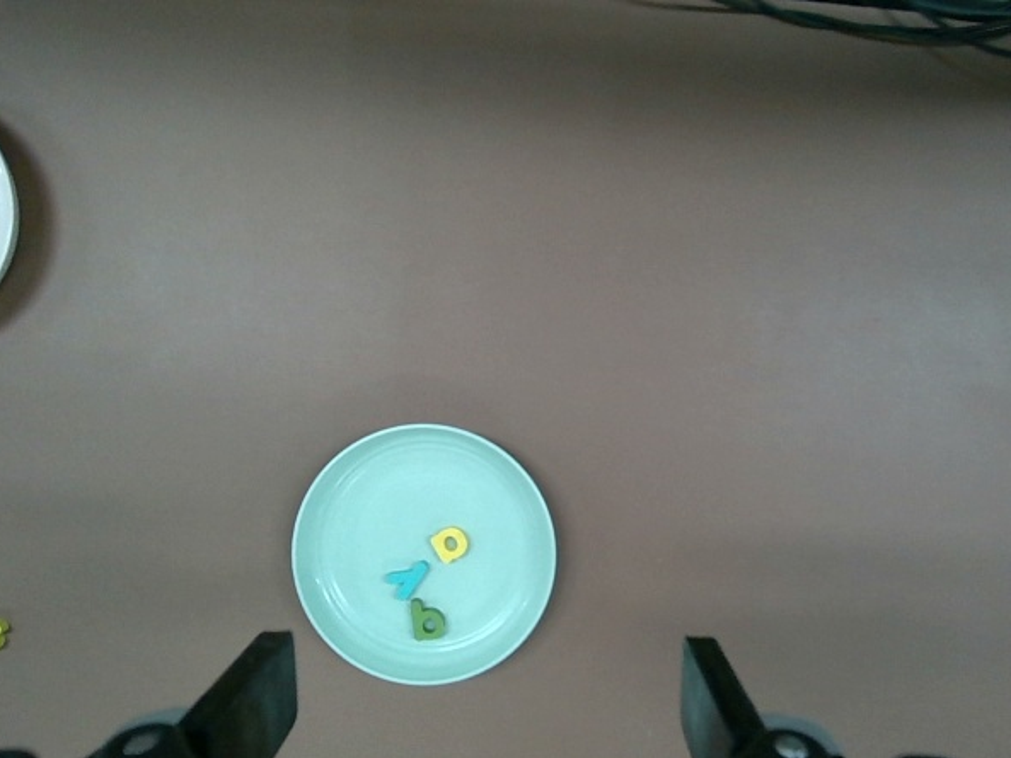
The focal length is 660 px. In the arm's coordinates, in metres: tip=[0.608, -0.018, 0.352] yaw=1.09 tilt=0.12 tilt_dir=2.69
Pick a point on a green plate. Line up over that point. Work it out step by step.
Green plate: pixel (425, 554)
Spot straight below the gripper: (521, 490)
Error right in the picture ≈ -0.075 m
Error up in the picture ≈ -0.050 m
Picture right, in the arm's axes = (cos(yaw), sin(yaw)) = (cos(1.09), sin(1.09)) = (0.462, 0.887)
Picture up, in the arm's axes = (-sin(yaw), cos(yaw)) = (-0.887, 0.462)
Move = error right × picture right + error up × picture up = -0.075 × (0.462, 0.887) + (-0.050) × (-0.887, 0.462) = (0.010, -0.090) m
New position = tip + move = (0.608, -0.018) + (0.010, -0.090) = (0.618, -0.108) m
Length of the move = √(0.010² + (-0.090)²) = 0.091 m
Lined up already (within 0.02 m)? 0.091 ≥ 0.02, so no
